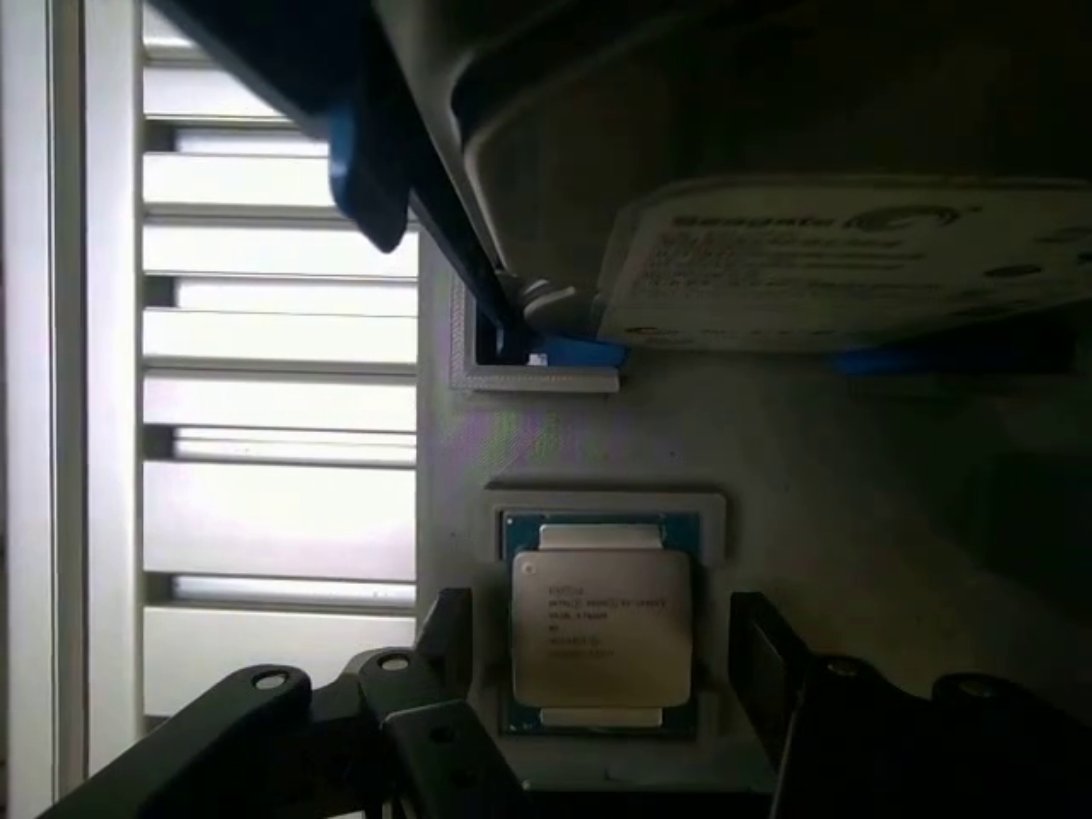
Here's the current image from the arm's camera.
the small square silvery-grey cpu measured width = 4.2 cm
